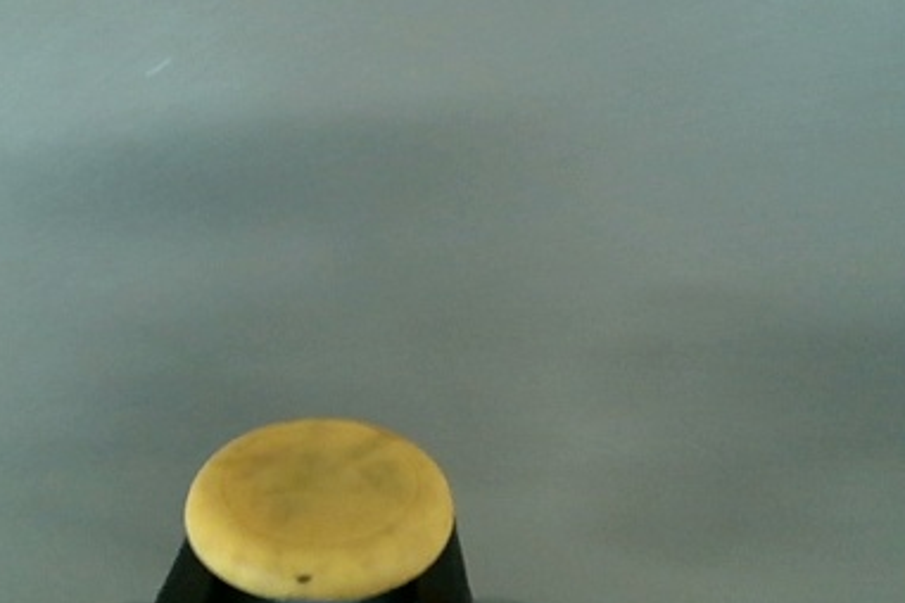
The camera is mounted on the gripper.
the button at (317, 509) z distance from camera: 13.3 centimeters
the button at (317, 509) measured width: 4.0 centimeters
